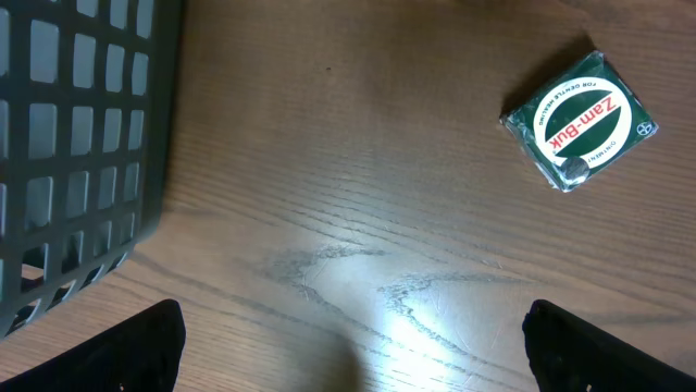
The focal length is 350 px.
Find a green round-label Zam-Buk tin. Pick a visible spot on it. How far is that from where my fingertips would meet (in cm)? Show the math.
Where the fingertips would meet: at (347, 322), depth ≈ 9.5 cm
Green round-label Zam-Buk tin: at (583, 121), depth ≈ 21.4 cm
Forward = object depth - fingertip depth = 21.4 - 9.5 = 11.9 cm
Right of the fingertips ≈ 14.3 cm
Down from the fingertips ≈ -8.0 cm
Straight-line distance = sqrt(forward^2 + right^2 + down^2) = sqrt(11.9^2 + 14.3^2 + (-8.0)^2) = 20.3 cm
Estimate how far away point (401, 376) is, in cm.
29.1
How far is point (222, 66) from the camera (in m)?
0.273
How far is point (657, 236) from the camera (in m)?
0.240
